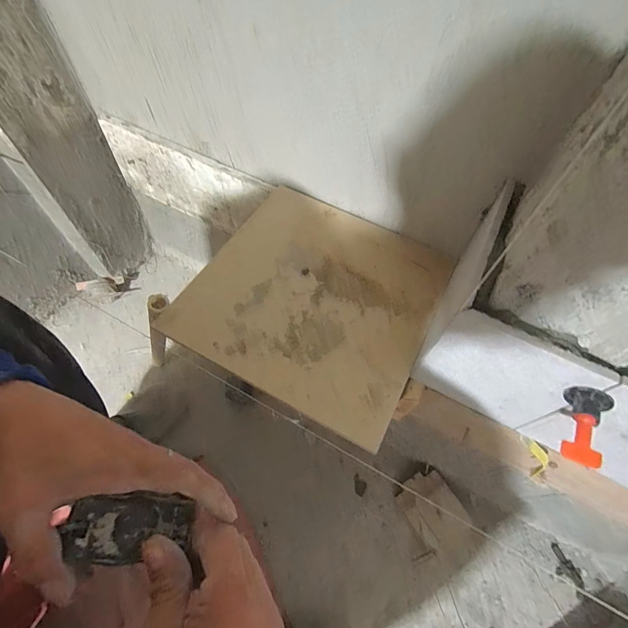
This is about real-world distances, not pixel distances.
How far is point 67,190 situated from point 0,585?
632mm

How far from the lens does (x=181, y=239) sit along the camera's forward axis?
93.7 centimetres

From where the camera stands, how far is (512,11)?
282 mm

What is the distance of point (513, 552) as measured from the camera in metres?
0.638

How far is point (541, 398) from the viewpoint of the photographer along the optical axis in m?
0.316

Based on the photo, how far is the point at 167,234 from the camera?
0.926 m

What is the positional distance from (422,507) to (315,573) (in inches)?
8.87

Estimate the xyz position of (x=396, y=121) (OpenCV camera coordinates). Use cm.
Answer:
(9.5, -22.1, 39.5)

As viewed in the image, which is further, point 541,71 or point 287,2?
point 287,2

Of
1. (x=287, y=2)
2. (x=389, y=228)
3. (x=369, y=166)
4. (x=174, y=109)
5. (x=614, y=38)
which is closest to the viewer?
(x=614, y=38)

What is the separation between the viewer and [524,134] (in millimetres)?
345

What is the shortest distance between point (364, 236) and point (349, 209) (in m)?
0.055

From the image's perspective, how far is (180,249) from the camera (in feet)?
3.125

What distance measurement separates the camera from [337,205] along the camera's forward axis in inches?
21.08

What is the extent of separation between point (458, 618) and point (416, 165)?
2.409ft

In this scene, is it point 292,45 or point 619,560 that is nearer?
point 292,45

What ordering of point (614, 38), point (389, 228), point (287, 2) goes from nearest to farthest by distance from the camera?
point (614, 38) < point (287, 2) < point (389, 228)

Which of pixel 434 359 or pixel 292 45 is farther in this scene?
pixel 292 45

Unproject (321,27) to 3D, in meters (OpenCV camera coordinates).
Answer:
(0.008, -0.312, 0.376)

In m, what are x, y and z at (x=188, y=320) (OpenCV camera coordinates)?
(-0.153, 0.008, 0.423)

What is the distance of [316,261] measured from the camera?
1.573ft

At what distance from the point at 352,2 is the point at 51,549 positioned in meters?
0.508

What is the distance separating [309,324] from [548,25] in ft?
1.140
